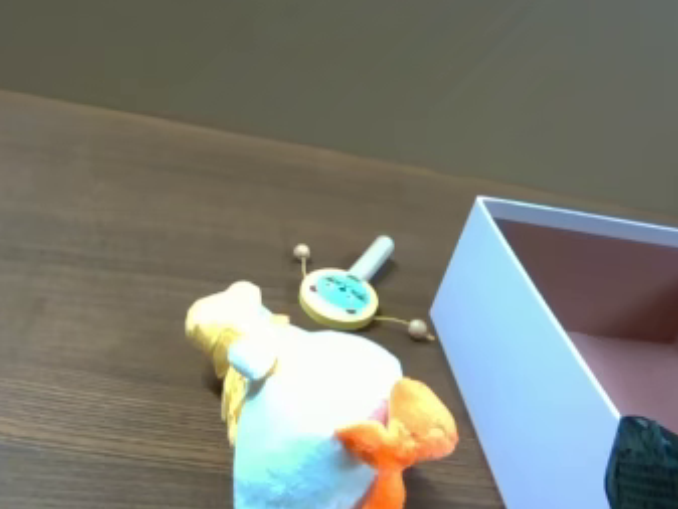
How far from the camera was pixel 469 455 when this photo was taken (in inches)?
13.48

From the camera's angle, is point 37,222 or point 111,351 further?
point 37,222

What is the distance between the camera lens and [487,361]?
13.97 inches

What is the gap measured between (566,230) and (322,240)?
0.17 meters

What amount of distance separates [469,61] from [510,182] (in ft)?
0.45

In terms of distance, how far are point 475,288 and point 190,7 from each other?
347mm

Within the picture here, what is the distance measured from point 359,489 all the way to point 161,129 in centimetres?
41.3

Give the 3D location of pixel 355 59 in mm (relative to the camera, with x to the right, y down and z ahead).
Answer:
(14, -175, 578)

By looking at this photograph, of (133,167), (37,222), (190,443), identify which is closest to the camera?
(190,443)

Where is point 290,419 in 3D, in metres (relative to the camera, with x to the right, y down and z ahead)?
(-0.018, 0.061, 0.246)

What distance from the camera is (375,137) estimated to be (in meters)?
0.62

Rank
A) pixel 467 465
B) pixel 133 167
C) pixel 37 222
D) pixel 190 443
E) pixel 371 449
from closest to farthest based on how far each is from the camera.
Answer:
pixel 371 449 → pixel 190 443 → pixel 467 465 → pixel 37 222 → pixel 133 167

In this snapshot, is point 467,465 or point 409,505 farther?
point 467,465

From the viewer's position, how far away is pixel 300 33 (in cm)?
56.0

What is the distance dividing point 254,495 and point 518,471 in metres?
0.13

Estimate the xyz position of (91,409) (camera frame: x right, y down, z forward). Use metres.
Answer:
(-0.116, 0.072, 0.303)

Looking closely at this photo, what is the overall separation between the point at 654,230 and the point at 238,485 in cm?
30.0

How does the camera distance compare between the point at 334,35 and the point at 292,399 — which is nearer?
the point at 292,399

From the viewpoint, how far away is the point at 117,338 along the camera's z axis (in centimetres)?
34.5

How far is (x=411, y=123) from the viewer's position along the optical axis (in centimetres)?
61.9

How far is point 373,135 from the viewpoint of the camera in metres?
0.62

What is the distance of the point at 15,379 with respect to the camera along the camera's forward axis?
30.5 cm

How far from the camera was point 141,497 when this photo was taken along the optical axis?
0.27 metres
